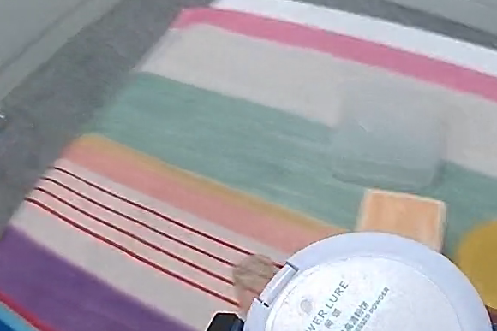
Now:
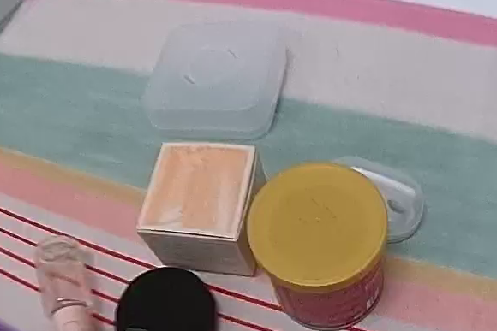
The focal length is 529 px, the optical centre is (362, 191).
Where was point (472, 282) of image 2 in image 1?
out of view
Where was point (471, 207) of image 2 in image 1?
out of view
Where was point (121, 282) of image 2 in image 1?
hidden
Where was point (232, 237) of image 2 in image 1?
hidden
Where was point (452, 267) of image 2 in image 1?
out of view
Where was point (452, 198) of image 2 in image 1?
out of view
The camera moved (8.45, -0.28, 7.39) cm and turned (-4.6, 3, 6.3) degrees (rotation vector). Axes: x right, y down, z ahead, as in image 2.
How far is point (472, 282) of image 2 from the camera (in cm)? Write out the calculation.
In image 1: out of view, so can't triangulate
Depth: about 25.8 cm
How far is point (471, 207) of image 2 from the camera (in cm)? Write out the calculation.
In image 1: out of view, so can't triangulate
Depth: about 28.1 cm
